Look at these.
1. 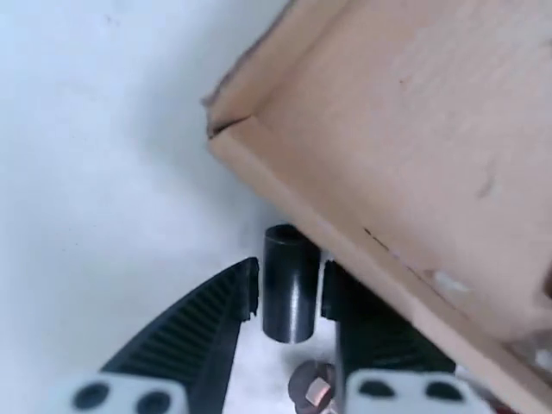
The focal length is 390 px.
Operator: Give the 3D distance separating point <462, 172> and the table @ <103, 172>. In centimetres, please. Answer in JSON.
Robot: {"result_cm": 13.0}
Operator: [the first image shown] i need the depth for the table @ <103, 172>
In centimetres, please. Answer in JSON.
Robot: {"result_cm": 14.5}
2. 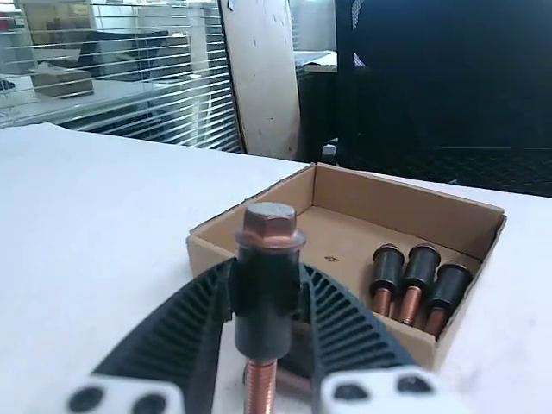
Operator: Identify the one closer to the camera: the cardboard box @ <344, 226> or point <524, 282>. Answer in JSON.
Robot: {"result": "point <524, 282>"}
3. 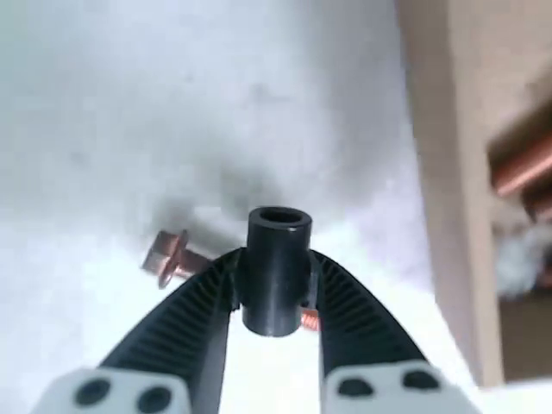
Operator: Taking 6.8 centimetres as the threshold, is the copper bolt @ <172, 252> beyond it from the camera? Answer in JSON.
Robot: {"result": true}
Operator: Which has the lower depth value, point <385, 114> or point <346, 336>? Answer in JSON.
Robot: {"result": "point <346, 336>"}
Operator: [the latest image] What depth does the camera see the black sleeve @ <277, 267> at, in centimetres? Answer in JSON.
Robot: {"result_cm": 11.6}
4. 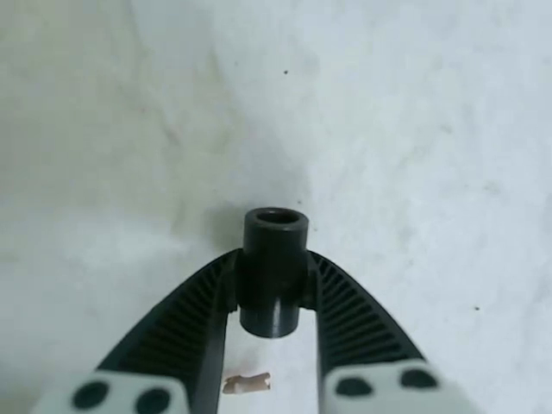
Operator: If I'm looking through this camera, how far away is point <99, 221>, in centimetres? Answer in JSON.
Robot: {"result_cm": 12.9}
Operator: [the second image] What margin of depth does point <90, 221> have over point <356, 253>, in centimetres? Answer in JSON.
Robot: {"result_cm": 5.3}
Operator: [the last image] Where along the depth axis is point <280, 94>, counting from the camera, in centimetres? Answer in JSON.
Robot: {"result_cm": 11.6}
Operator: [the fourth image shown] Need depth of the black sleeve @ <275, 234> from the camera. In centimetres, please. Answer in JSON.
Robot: {"result_cm": 10.7}
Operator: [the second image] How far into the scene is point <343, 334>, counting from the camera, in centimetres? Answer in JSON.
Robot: {"result_cm": 9.3}
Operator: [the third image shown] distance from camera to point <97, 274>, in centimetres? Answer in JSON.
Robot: {"result_cm": 16.2}
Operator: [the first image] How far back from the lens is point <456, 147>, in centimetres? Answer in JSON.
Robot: {"result_cm": 13.5}
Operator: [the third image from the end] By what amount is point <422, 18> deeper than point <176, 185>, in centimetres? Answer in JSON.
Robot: {"result_cm": 18.0}
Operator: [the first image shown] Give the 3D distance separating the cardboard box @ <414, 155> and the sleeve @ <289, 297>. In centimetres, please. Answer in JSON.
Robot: {"result_cm": 6.5}
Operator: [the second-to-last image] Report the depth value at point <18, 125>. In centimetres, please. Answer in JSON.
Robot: {"result_cm": 13.7}
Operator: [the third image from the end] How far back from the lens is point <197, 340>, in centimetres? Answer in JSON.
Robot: {"result_cm": 9.2}
